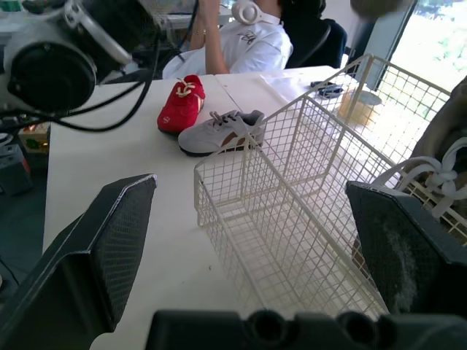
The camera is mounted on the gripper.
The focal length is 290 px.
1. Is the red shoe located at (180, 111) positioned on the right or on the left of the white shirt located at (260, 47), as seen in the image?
left
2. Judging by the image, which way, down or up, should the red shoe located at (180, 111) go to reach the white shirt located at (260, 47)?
up
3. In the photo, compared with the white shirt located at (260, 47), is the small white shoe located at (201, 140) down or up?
down
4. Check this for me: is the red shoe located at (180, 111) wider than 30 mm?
Yes
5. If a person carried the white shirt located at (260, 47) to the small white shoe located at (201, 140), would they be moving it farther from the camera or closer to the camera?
closer
